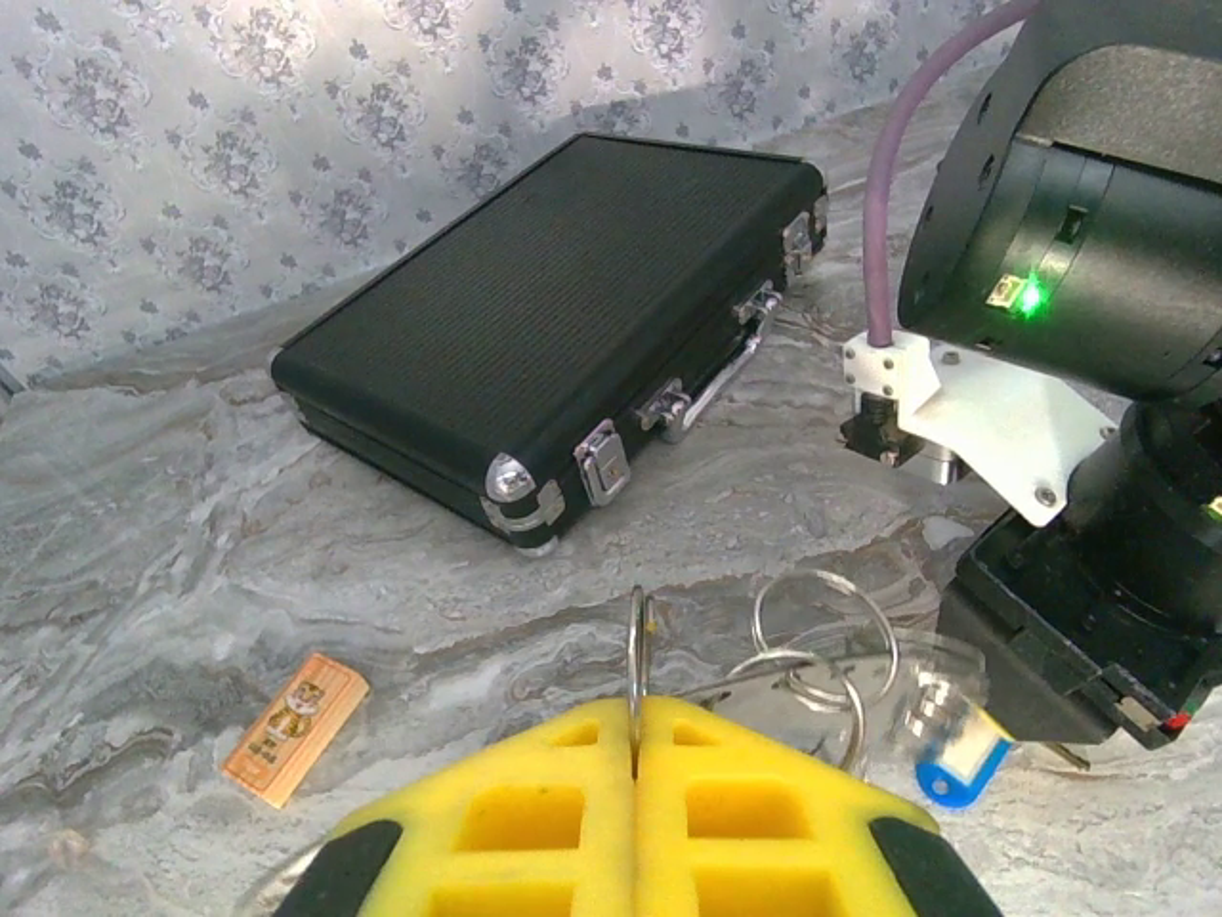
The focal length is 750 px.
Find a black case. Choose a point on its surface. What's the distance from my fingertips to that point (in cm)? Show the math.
Where the fingertips would meet: at (630, 741), depth ≈ 9.3 cm
Black case: at (569, 323), depth ≈ 38.6 cm
Ahead = object depth - fingertip depth = 38.6 - 9.3 = 29.3 cm
Right of the fingertips ≈ -2.7 cm
Down from the fingertips ≈ -10.5 cm
Total distance = √(ahead² + right² + down²) = √(29.3² + (-2.7)² + (-10.5)²) = 31.2 cm
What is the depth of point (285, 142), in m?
0.550
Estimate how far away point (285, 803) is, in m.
0.309
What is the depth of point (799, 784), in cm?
6.9
